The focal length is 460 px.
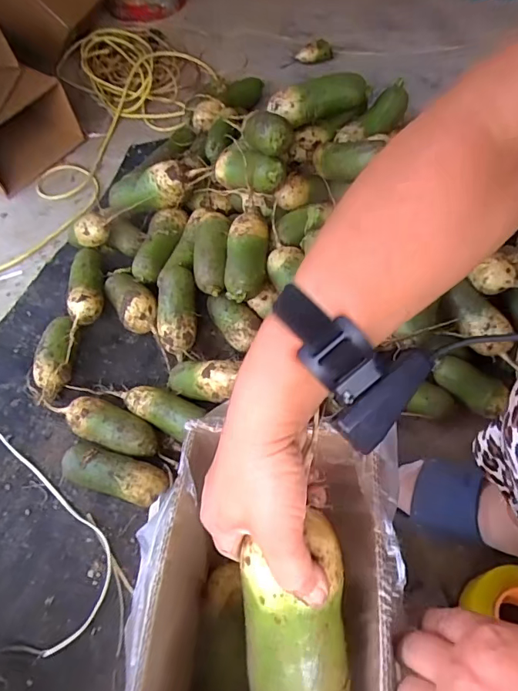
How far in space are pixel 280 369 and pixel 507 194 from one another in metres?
0.146

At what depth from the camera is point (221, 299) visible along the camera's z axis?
2.517 ft

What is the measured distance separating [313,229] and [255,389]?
508mm

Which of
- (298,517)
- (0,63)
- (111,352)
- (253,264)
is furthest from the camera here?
(0,63)

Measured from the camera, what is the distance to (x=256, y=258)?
2.404 feet

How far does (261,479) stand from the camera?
0.865 feet

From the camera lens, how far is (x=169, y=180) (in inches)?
31.81

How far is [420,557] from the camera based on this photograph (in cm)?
60.5

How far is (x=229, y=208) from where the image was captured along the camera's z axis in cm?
87.8

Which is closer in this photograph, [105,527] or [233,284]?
[105,527]

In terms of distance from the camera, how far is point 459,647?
0.242 metres

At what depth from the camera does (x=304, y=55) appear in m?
1.039

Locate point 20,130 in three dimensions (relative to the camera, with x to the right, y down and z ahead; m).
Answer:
(-0.492, -0.443, 0.958)

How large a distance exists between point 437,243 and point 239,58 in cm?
112.0

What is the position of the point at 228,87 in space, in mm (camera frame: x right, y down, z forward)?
(-66, -563, 1013)

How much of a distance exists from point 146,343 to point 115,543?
0.327 m

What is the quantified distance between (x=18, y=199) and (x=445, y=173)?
38.93 inches

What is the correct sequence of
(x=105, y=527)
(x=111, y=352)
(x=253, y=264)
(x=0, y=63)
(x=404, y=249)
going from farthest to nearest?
(x=0, y=63) > (x=111, y=352) > (x=253, y=264) > (x=105, y=527) > (x=404, y=249)

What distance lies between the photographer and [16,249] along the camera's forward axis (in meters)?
0.952

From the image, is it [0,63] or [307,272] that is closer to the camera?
[307,272]

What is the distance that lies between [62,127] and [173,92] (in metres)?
0.264

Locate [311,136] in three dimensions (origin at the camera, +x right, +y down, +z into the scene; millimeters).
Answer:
(89, -353, 783)

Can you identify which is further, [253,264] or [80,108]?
[80,108]
